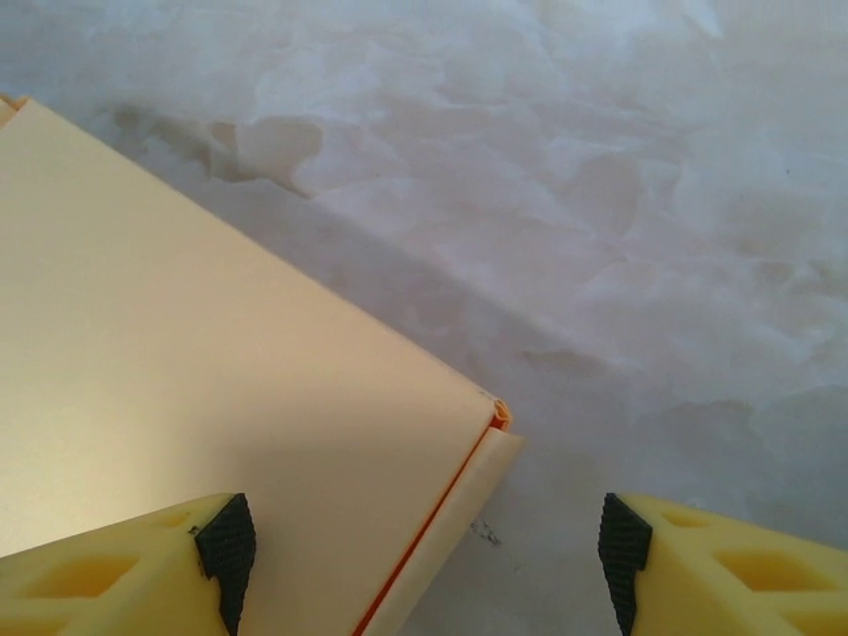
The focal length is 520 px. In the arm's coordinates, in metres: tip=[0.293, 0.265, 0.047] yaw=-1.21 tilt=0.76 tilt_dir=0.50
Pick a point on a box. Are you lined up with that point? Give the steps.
Box: at (199, 346)
Where the gripper would land if lowered straight down: (430, 519)
Error right in the image ≈ -0.046 m
Error up in the image ≈ 0.033 m
Image right, in the arm's axes = (cos(yaw), sin(yaw)) = (cos(-1.21), sin(-1.21)) = (0.353, -0.936)
Image up, in the arm's axes = (-sin(yaw), cos(yaw)) = (0.936, 0.353)
Move = error right · image right + error up · image up = -0.046 · (0.353, -0.936) + 0.033 · (0.936, 0.353) = (0.015, 0.055) m
Target = tip + move = (0.293, 0.265) + (0.015, 0.055) = (0.308, 0.320) m
Length of the move = √(0.015² + 0.055²) = 0.057 m
Lined up (within 0.02 m)? 0.057 ≥ 0.02, so no
